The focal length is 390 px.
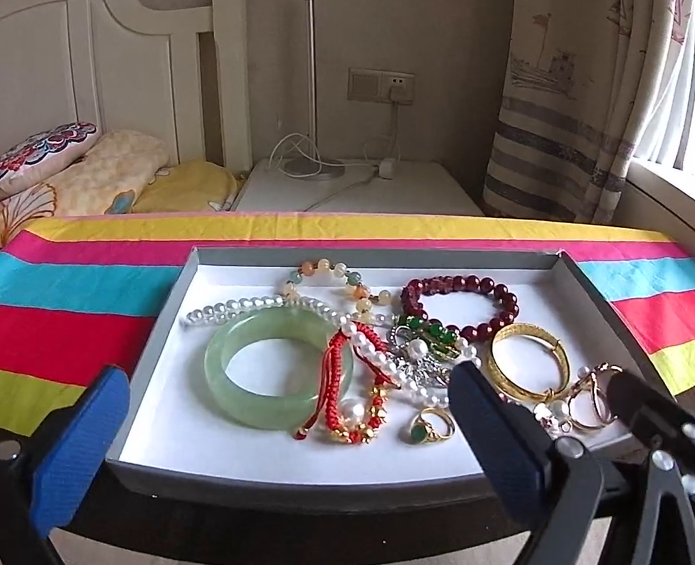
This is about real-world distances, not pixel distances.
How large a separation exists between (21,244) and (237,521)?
1.129ft

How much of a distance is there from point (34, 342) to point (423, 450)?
0.257 meters

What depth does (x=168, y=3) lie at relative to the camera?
0.735 metres

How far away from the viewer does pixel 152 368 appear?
0.577 ft

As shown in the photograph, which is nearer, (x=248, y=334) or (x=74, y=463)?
(x=74, y=463)

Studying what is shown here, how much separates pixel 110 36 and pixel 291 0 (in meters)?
0.499

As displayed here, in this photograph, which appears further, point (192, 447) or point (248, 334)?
point (248, 334)

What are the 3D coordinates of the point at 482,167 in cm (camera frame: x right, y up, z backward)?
(40.5, 32.7, -105.8)

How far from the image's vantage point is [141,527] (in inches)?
4.95

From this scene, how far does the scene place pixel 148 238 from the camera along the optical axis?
32.6cm

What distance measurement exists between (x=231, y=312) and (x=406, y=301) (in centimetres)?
11.4

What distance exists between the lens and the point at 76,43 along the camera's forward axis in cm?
71.6

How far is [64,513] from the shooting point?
0.182 ft

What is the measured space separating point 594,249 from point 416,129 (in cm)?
73.9

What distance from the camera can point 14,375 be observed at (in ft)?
0.573

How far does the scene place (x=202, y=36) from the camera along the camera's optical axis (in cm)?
78.6

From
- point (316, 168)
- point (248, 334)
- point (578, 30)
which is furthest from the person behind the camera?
point (316, 168)

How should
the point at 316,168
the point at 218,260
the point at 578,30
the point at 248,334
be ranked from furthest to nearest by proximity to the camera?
1. the point at 316,168
2. the point at 578,30
3. the point at 218,260
4. the point at 248,334

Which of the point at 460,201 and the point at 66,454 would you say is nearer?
the point at 66,454

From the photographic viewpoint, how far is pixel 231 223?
357 mm

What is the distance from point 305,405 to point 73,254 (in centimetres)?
27.7

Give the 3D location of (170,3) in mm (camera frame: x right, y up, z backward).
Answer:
(-434, 731, -736)

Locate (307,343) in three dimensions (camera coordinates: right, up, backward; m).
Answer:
(-0.023, -0.036, -0.228)
